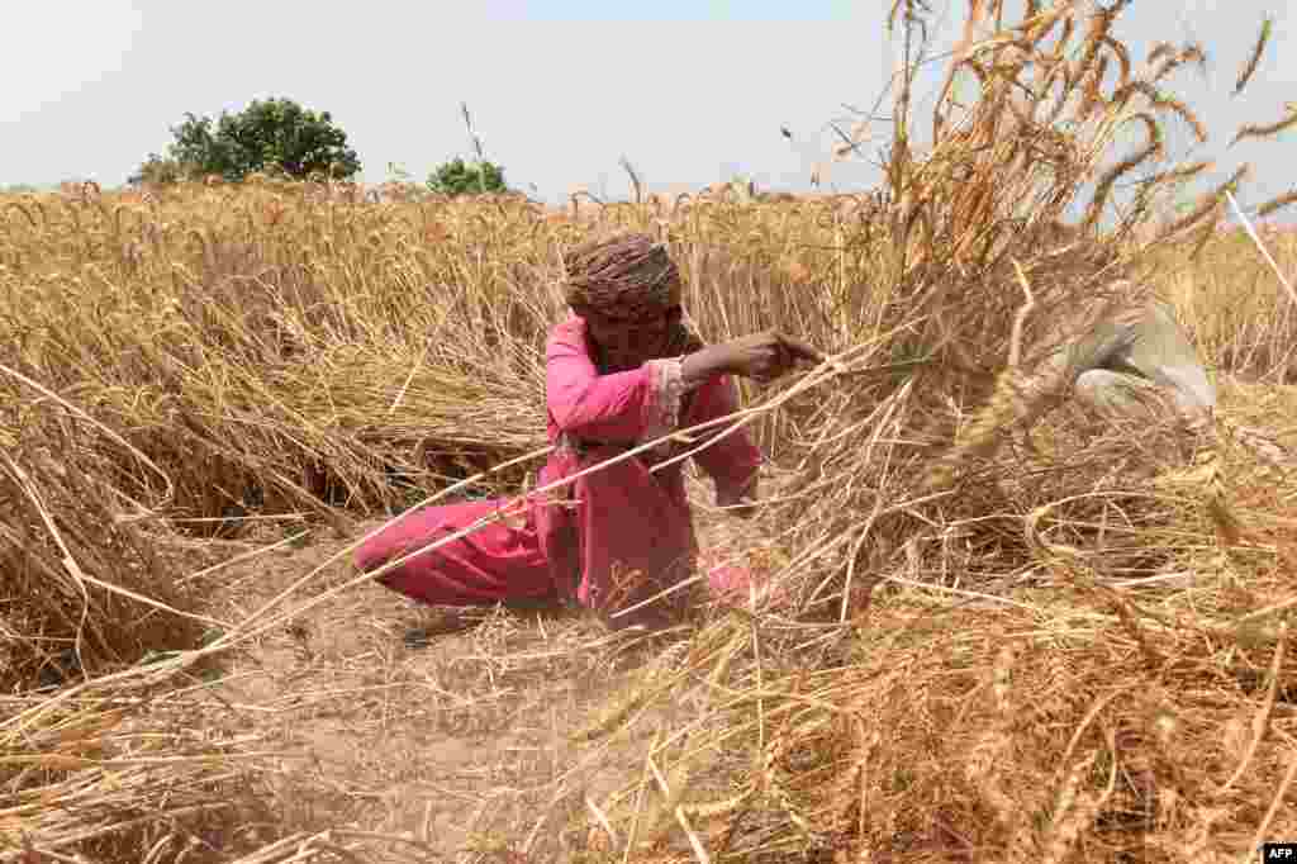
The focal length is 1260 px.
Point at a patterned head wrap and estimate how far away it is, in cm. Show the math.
Location: (628, 286)
Edges: (574, 250), (702, 340)
Size in the image = √((702 − 574)² + (340 − 250)²) = 156 px
True size ≈ 31.3 cm
Depth = focal length × true size / size in the image = 1260 × 31.3 / 156 = 252.8 cm
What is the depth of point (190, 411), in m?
3.484
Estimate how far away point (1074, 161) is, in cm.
194.4
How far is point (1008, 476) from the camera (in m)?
2.057
